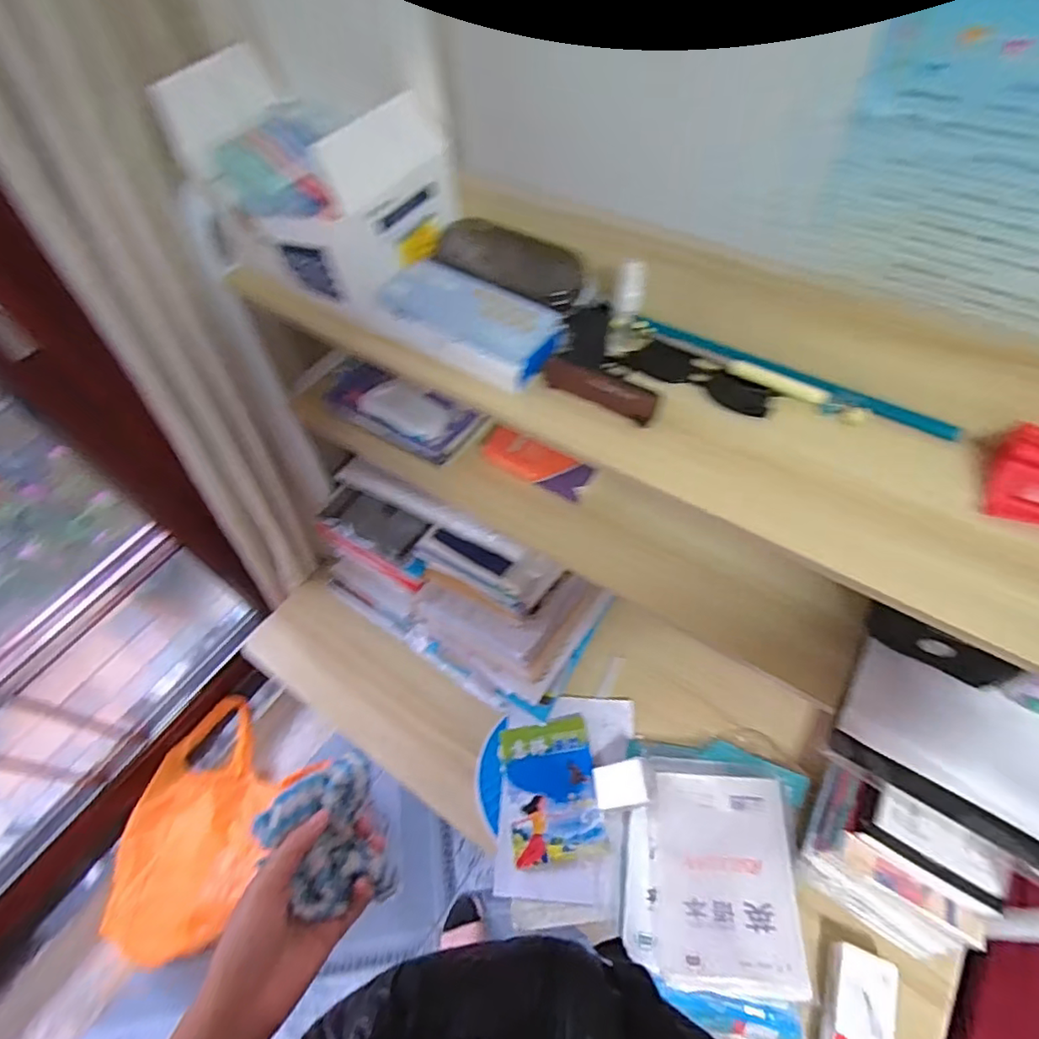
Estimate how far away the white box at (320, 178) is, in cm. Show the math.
Edges: (182, 69), (367, 311)
Real size ≈ 31.6 cm
Size in pixels = √((367 - 182)² + (311 - 69)²) = 305 px
Focal length ≈ 570 px
Depth = focal length · real size / size in pixels = 570 · 31.6 / 305 = 59.1 cm
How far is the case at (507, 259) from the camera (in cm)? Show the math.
Edges: (443, 231), (584, 288)
Real size ≈ 15.7 cm
Size in pixels = √((584 - 443)² + (288 - 231)²) = 152 px
Depth = focal length · real size / size in pixels = 570 · 15.7 / 152 = 58.9 cm
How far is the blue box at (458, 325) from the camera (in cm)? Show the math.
Edges: (382, 285), (549, 359)
Real size ≈ 18.1 cm
Size in pixels = √((549 - 382)² + (359 - 285)²) = 183 px
Depth = focal length · real size / size in pixels = 570 · 18.1 / 183 = 56.4 cm
